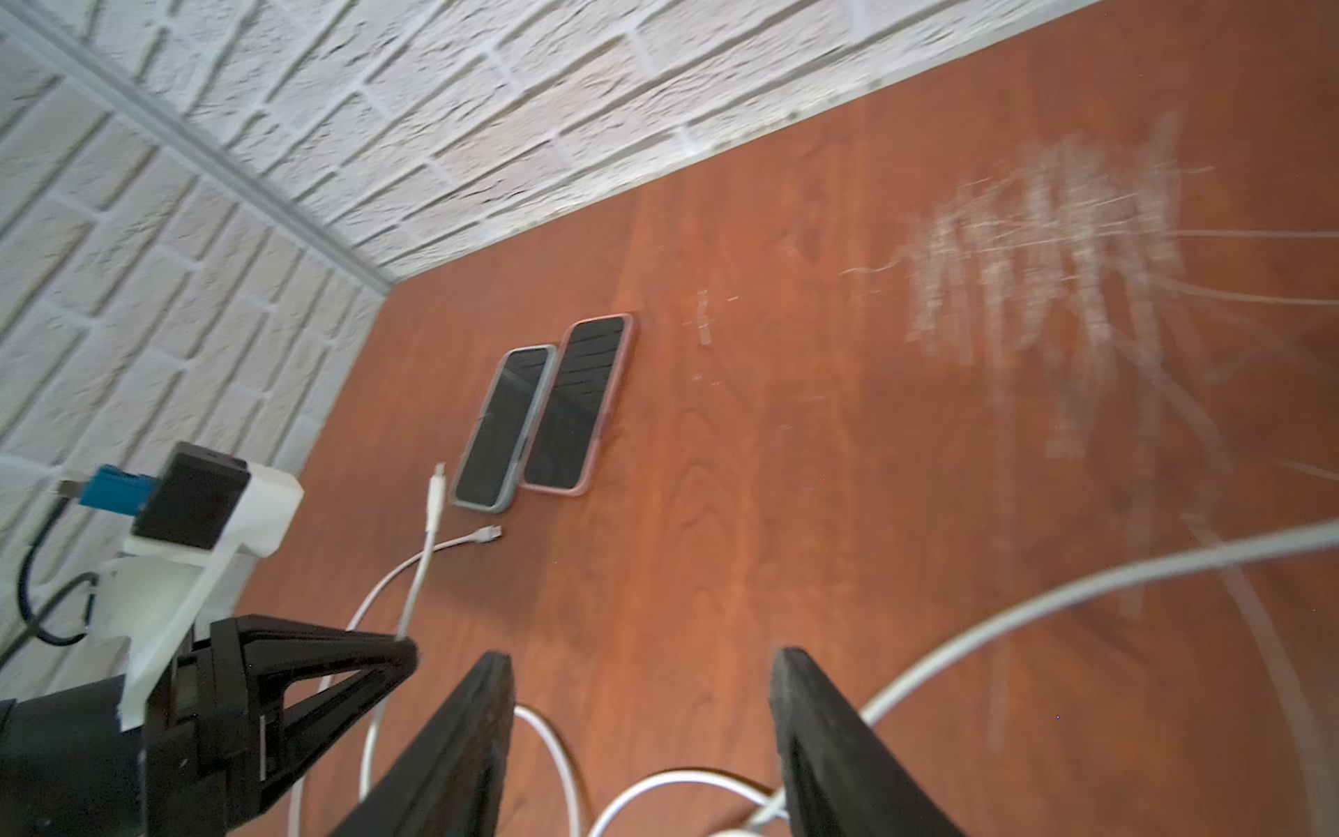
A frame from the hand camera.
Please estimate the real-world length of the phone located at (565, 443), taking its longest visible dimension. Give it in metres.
That's around 0.155 metres.

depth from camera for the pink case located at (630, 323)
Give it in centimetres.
About 40.6 centimetres from the camera.

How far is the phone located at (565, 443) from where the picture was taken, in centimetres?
I'd say 38.1 centimetres.

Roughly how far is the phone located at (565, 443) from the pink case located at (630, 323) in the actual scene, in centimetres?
Just about 11.0 centimetres.

